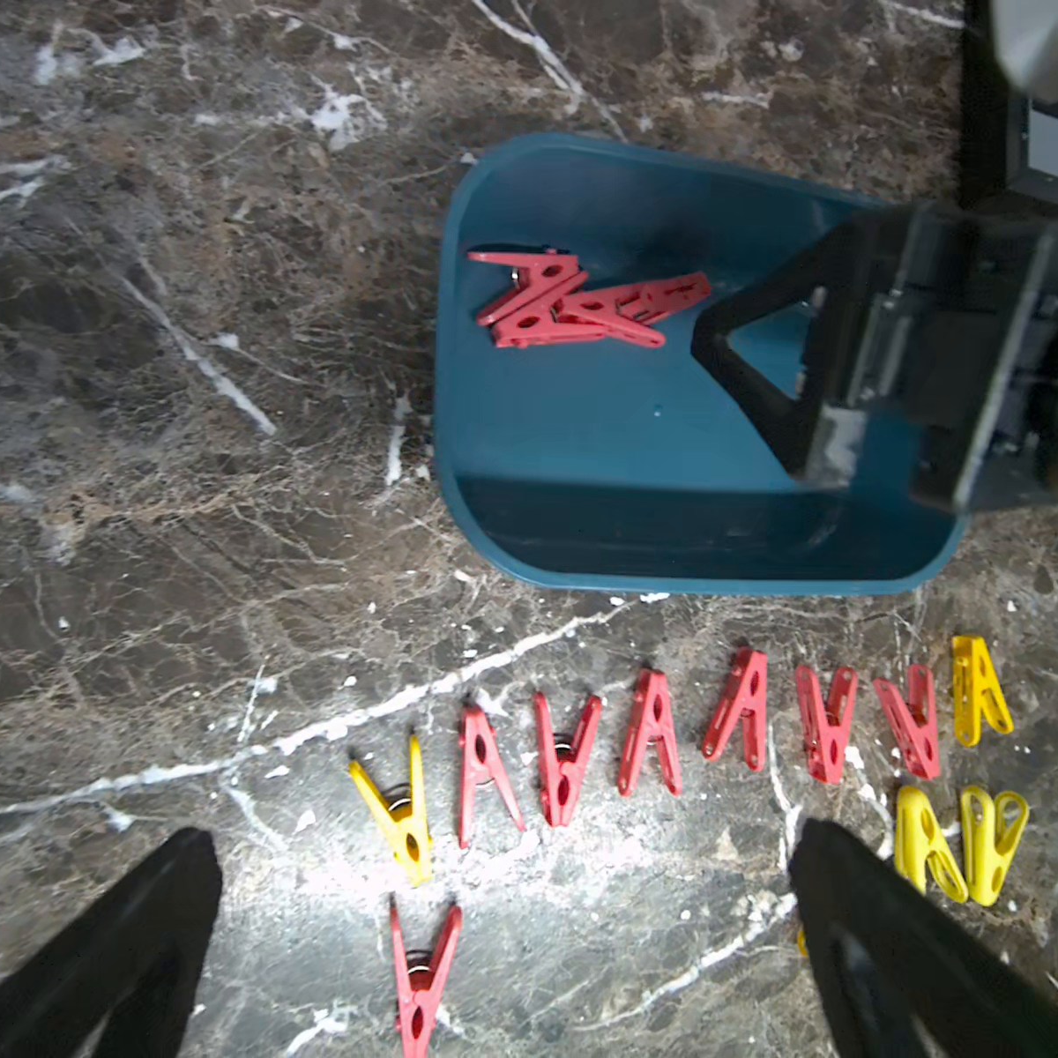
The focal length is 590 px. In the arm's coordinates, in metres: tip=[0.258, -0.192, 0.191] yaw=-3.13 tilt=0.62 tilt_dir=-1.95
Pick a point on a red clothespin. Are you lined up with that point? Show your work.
Red clothespin: at (480, 758)
Where the gripper would land if lowered straight down: (396, 676)
Error right in the image ≈ 0.037 m
Error up in the image ≈ -0.034 m
Image right, in the arm's axes = (cos(yaw), sin(yaw)) = (cos(-3.13), sin(-3.13)) = (-1.000, -0.012)
Image up, in the arm's axes = (-sin(yaw), cos(yaw)) = (0.012, -1.000)
Move = error right × image right + error up × image up = 0.037 × (-1.000, -0.012) + (-0.034) × (0.012, -1.000) = (-0.037, 0.034) m
New position = tip + move = (0.258, -0.192) + (-0.037, 0.034) = (0.221, -0.158) m
Length of the move = √((-0.037)² + 0.034²) = 0.050 m
Lined up (within 0.02 m)? 0.050 ≥ 0.02, so no
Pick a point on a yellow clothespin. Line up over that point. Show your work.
Yellow clothespin: at (404, 828)
Where the gripper would land if lowered straight down: (396, 676)
Error right in the image ≈ 0.003 m
Error up in the image ≈ -0.058 m
Image right, in the arm's axes = (cos(yaw), sin(yaw)) = (cos(-3.13), sin(-3.13)) = (-1.000, -0.012)
Image up, in the arm's axes = (-sin(yaw), cos(yaw)) = (0.012, -1.000)
Move = error right × image right + error up × image up = 0.003 × (-1.000, -0.012) + (-0.058) × (0.012, -1.000) = (-0.004, 0.058) m
New position = tip + move = (0.258, -0.192) + (-0.004, 0.058) = (0.254, -0.134) m
Length of the move = √((-0.004)² + 0.058²) = 0.058 m
Lined up to begin with (within 0.02 m)? 0.058 ≥ 0.02, so no
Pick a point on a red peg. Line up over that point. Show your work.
Red peg: at (651, 729)
Where the gripper would land if lowered straight down: (396, 676)
Error right in the image ≈ 0.119 m
Error up in the image ≈ -0.027 m
Image right, in the arm's axes = (cos(yaw), sin(yaw)) = (cos(-3.13), sin(-3.13)) = (-1.000, -0.012)
Image up, in the arm's axes = (-sin(yaw), cos(yaw)) = (0.012, -1.000)
Move = error right × image right + error up × image up = 0.119 × (-1.000, -0.012) + (-0.027) × (0.012, -1.000) = (-0.119, 0.026) m
New position = tip + move = (0.258, -0.192) + (-0.119, 0.026) = (0.139, -0.166) m
Length of the move = √((-0.119)² + 0.026²) = 0.122 m
Lined up to begin with (within 0.02 m)? 0.122 ≥ 0.02, so no
